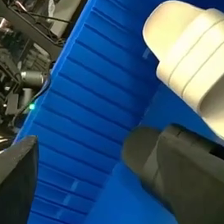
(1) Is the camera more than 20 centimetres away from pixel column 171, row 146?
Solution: no
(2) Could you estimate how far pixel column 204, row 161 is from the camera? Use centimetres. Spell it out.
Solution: eight centimetres
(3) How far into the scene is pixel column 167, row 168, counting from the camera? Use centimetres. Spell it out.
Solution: ten centimetres
